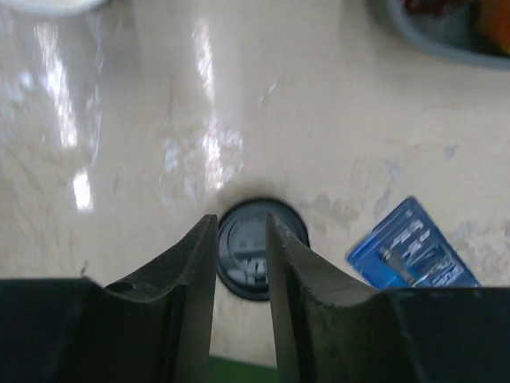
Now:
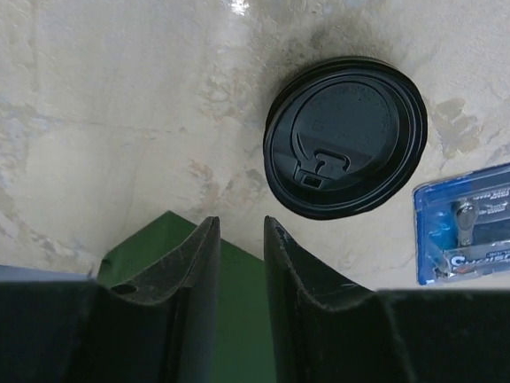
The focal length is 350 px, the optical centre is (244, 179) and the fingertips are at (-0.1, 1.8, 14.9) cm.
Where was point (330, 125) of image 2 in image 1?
[250, 240]
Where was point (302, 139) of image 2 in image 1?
[237, 255]
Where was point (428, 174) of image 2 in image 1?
[344, 243]
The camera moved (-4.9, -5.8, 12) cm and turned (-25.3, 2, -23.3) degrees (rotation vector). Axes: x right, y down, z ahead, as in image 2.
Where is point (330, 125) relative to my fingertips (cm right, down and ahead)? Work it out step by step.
Match in image 1: (250, 240)
Lens distortion: small
Without the rotation = (250, 240) rotated by (25.3, -2, 23.3) degrees = (245, 82)
Disparity in x = 245 - 330 = -85 px
Pixels from centre = 245 - 244 = 1 px
Depth = (focal length * move right - pixels from centre * move ahead) / disparity = (350 * (-4.9) - 1 * 12) / (-85) = (-1715 - 12) / (-85) = -1727 / (-85) = 20.3 cm
Right of the camera = (x - centre x) * depth / focal length = (330 - 244) * 20.3 / 350 = 5.0 cm
Down from the camera = (y - centre y) * depth / focal length = (125 - 179) * 20.3 / 350 = -3.1 cm
From the fingertips = (right, down, depth) - fingertips = (5.0, -3.1, 20.3) - (-0.1, 1.8, 14.9) = (5.1, -4.9, 5.4) cm
Would the fingertips close on that exact spot? no
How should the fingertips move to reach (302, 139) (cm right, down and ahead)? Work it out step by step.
Match in image 1: (237, 255)
Lens distortion: small
Without the rotation = (237, 255) rotated by (25.3, -2, 23.3) degrees = (227, 90)
Disparity in x = 227 - 302 = -75 px
Pixels from centre = 227 - 244 = -17 px
Depth = (focal length * move right - pixels from centre * move ahead) / disparity = (350 * (-4.9) - (-17) * 12) / (-75) = (-1715 - (-204)) / (-75) = -1511 / (-75) = 20.1 cm
Right of the camera = (x - centre x) * depth / focal length = (302 - 244) * 20.1 / 350 = 3.3 cm
Down from the camera = (y - centre y) * depth / focal length = (139 - 179) * 20.1 / 350 = -2.3 cm
From the fingertips = (right, down, depth) - fingertips = (3.3, -2.3, 20.1) - (-0.1, 1.8, 14.9) = (3.4, -4.1, 5.2) cm
Would the fingertips close on that exact spot? no
